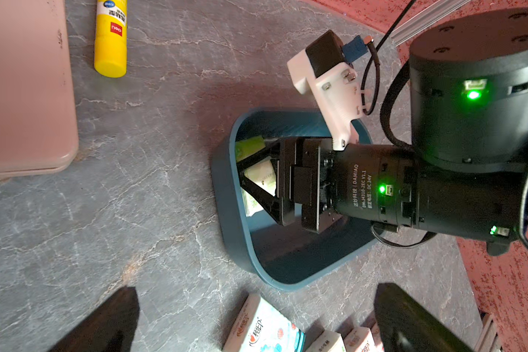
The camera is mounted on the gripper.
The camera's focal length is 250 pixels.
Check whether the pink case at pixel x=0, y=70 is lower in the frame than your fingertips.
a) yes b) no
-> b) no
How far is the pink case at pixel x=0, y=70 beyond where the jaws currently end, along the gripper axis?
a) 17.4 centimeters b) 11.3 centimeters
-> b) 11.3 centimeters
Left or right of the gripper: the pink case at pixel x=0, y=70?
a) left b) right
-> a) left
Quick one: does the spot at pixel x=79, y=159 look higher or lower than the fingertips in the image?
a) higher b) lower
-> a) higher
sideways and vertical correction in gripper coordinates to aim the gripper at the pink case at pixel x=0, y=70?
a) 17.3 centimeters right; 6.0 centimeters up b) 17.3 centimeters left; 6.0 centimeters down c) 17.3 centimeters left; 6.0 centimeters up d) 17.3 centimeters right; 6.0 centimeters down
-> c) 17.3 centimeters left; 6.0 centimeters up
